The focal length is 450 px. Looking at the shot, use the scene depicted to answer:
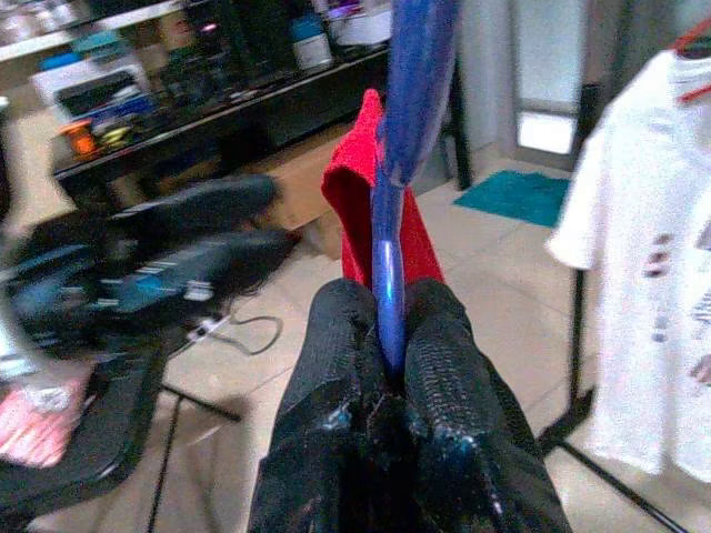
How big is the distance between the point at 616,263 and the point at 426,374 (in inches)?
22.82

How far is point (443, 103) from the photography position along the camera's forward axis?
2.36 inches

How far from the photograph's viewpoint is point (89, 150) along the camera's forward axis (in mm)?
1258

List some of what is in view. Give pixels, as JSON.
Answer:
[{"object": "thin blue hanger", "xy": [399, 133]}]

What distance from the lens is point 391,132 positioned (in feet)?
0.20

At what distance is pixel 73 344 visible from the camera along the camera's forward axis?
0.17m

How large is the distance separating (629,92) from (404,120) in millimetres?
533

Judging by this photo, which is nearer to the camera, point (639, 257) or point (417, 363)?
point (417, 363)

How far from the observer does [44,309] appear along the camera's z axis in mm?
165

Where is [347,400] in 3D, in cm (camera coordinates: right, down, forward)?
(-0.1, 1.8, 6.0)

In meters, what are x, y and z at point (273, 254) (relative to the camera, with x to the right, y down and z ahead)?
(-0.031, -0.003, 0.169)

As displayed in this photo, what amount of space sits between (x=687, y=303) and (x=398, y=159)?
590 mm

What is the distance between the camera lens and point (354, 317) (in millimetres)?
76

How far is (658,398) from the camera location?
0.58 m

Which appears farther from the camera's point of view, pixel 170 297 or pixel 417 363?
pixel 170 297

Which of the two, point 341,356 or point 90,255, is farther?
point 90,255

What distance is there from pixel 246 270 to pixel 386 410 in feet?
0.37

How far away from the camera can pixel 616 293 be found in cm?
56.8
